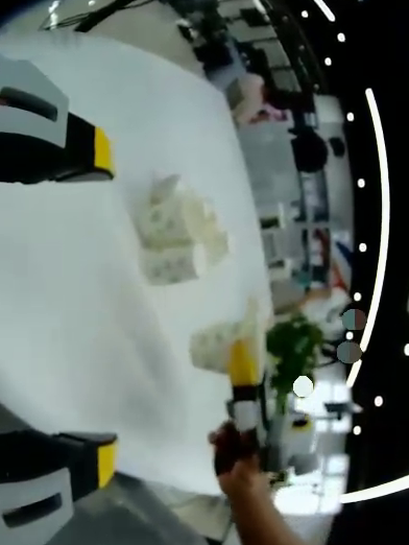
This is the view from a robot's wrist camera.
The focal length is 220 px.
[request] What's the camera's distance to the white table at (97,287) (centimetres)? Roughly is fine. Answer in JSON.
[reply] {"answer_cm": 24}
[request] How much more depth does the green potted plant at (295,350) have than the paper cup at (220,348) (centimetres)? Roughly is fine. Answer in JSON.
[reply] {"answer_cm": 45}
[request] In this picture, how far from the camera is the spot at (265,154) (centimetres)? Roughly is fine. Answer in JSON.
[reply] {"answer_cm": 102}
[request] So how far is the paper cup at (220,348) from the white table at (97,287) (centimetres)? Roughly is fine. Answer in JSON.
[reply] {"answer_cm": 16}
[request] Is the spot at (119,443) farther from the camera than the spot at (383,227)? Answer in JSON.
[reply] {"answer": false}
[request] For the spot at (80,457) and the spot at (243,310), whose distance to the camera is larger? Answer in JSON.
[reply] {"answer": "spot at (243,310)"}
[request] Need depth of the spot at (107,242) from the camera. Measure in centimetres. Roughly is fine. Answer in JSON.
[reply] {"answer_cm": 26}
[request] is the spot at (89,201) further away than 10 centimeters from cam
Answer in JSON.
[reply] {"answer": true}
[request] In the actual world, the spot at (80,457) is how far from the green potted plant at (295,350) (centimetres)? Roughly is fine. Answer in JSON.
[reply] {"answer_cm": 77}
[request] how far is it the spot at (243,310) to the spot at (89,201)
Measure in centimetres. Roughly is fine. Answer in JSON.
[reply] {"answer_cm": 67}
